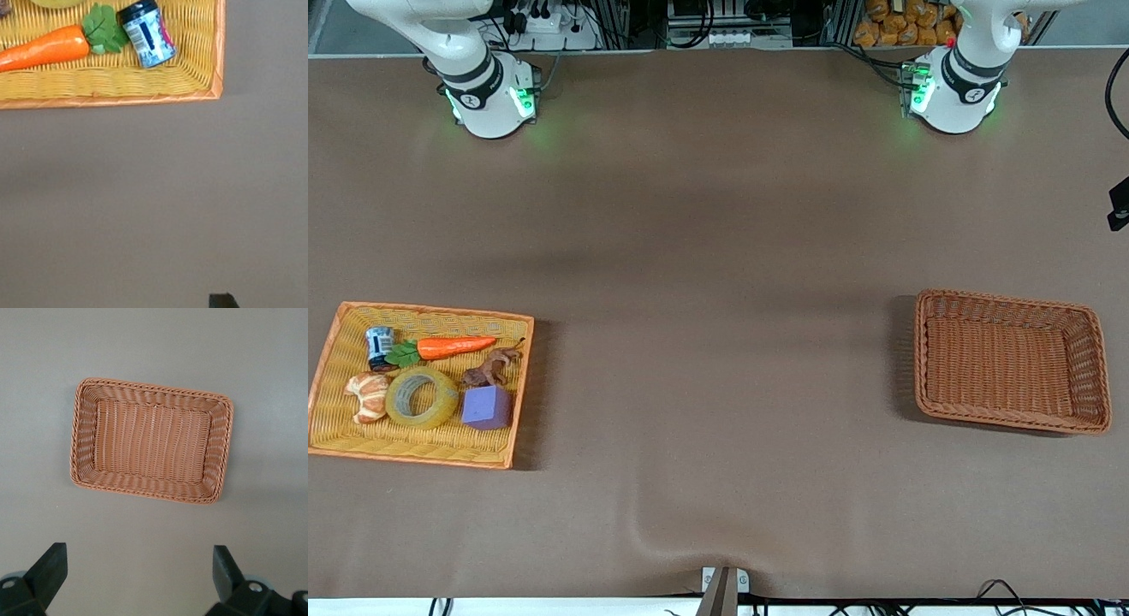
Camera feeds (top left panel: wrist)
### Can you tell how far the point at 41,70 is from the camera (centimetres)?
57.2 centimetres

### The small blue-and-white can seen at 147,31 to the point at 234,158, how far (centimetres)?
22.1 centimetres

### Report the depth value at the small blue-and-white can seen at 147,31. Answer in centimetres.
53.8 centimetres

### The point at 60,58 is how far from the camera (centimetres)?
55.8 centimetres

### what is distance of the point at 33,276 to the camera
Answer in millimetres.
656 millimetres

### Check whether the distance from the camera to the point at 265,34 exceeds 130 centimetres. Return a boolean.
false

